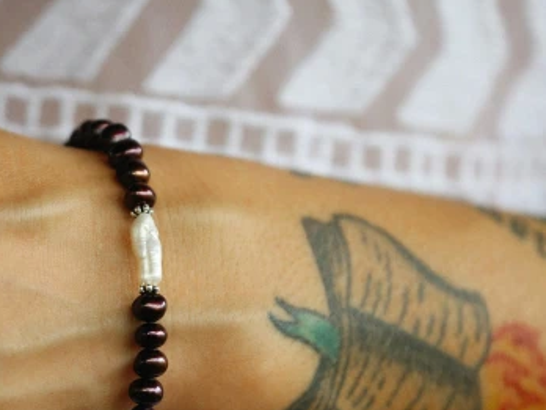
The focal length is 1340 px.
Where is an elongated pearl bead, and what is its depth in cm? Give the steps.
Pixel: (146, 248)
Endpoints: (141, 212), (152, 285)
Apparent span = sqrt((152 - 141)^2 + (285 - 212)^2) = 74 px
Physical span: about 1.3 cm
Distance from the camera = focal length * physical span / apparent span = 1340 * 1.3 / 74 = 23.5 cm
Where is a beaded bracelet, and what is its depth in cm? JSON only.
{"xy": [141, 311], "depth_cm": 24.3}
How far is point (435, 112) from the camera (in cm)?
30.2
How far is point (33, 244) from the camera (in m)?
0.241
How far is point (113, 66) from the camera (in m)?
0.283
